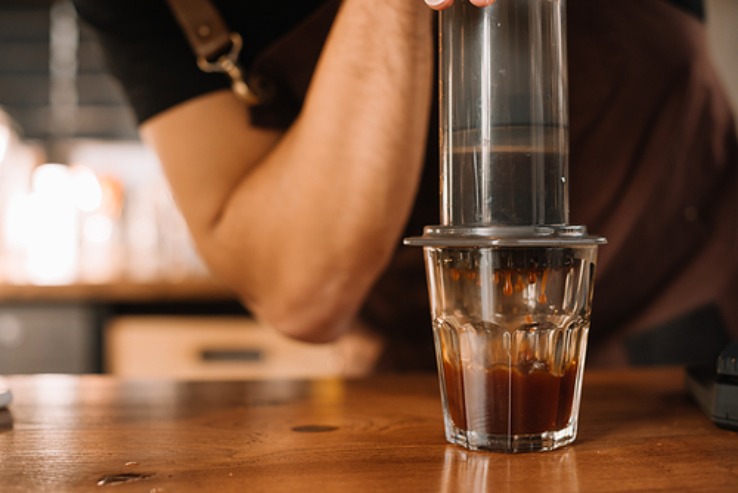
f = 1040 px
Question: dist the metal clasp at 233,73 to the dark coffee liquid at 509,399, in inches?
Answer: 13.9 inches

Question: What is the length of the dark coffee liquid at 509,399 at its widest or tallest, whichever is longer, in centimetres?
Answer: 6.7 centimetres

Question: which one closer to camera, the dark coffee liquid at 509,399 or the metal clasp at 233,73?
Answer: the dark coffee liquid

